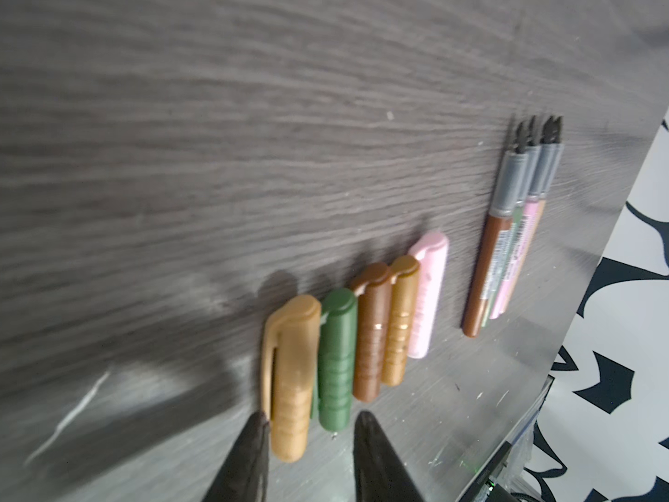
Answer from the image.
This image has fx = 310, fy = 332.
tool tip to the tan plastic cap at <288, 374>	17mm.
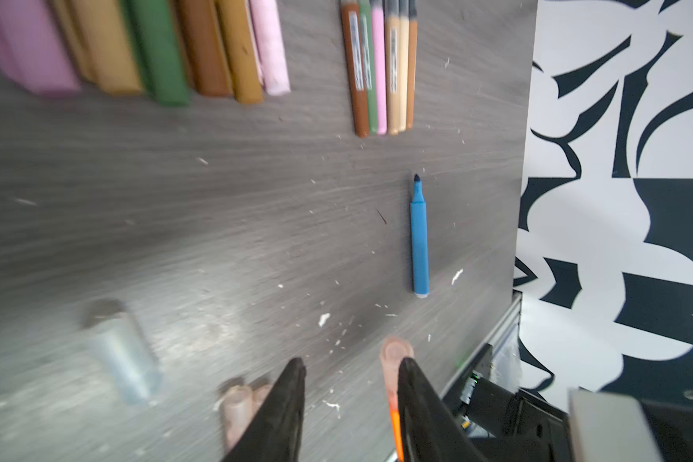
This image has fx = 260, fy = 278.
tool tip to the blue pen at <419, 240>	189mm.
